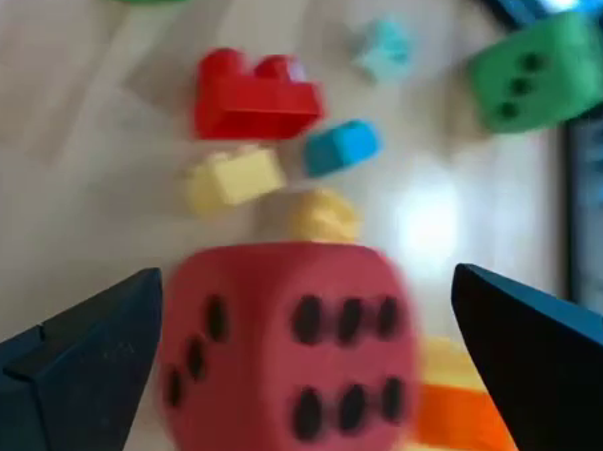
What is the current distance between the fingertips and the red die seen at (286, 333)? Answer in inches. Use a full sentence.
Measured at the fingertips, my distance to the red die seen at (286, 333) is 1.3 inches.
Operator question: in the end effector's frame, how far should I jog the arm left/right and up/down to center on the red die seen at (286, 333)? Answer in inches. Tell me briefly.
Move 0.3 inches to the left and 1.0 inches down.
